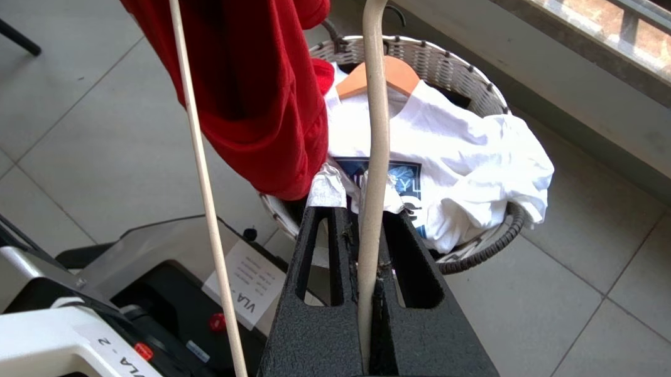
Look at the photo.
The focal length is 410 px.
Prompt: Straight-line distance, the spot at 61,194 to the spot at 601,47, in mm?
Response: 1135 mm.

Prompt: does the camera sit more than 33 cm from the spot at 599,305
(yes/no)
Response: Yes.

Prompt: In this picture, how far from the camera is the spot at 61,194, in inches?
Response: 36.9 in.

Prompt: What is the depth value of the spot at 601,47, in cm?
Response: 67.3 cm.

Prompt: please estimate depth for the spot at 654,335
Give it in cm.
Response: 80.3 cm.

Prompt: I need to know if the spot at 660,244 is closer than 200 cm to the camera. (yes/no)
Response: Yes.

